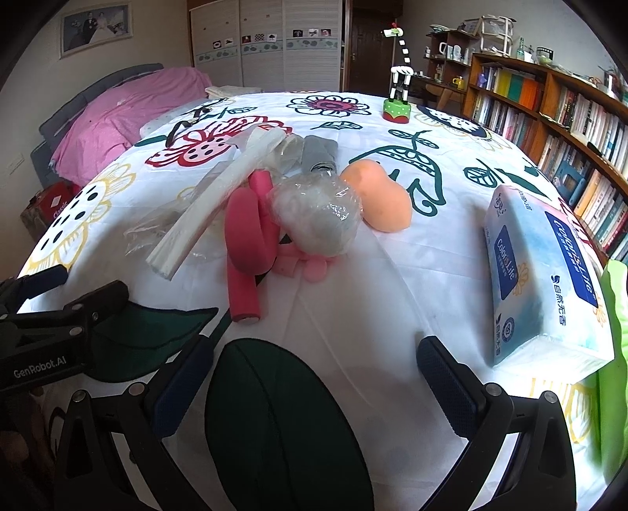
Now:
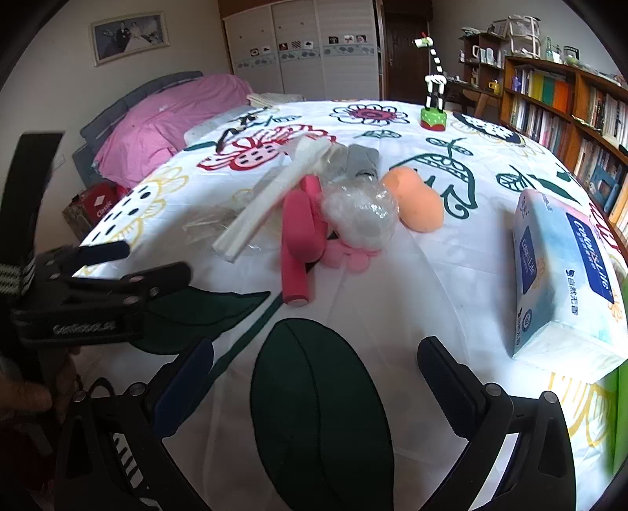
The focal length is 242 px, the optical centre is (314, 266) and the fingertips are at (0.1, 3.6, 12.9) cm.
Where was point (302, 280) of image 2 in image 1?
[251, 293]
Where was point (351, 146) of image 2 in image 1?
[307, 137]
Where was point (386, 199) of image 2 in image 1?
[347, 197]
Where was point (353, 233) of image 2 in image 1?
[308, 237]
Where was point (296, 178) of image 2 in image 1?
[244, 174]
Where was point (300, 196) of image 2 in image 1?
[247, 195]
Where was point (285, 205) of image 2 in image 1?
[229, 206]
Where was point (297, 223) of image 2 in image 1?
[242, 227]
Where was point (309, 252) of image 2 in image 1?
[256, 261]
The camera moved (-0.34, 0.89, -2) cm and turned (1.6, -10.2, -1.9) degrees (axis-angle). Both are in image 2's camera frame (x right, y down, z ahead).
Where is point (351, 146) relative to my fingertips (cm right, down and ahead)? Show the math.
Same point in image 1: (307, 137)
Lens distortion: too large to triangulate
Estimated depth ≈ 23.3 cm
Right of the camera ≈ 3.9 cm
Down from the camera ≈ -12.8 cm
Offset = (right, down, depth) - fingertips = (3.9, -12.8, 23.3) - (0.1, 3.6, 12.9) = (3.8, -16.4, 10.4) cm
Between the fingers? no
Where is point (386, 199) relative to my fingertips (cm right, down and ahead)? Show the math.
Same point in image 1: (347, 197)
Lens distortion: small
Corrected for the turn = (347, 197) rotated by (-1.6, 10.2, 1.9) degrees = (394, 203)
Parallax in x = 394 - 386 = 8 px, too small to triangulate
Estimated depth ≈ 13.1 cm
Right of the camera ≈ 4.1 cm
Down from the camera ≈ -3.8 cm
Offset = (right, down, depth) - fingertips = (4.1, -3.8, 13.1) - (0.1, 3.6, 12.9) = (4.0, -7.4, 0.2) cm
Between the fingers? no
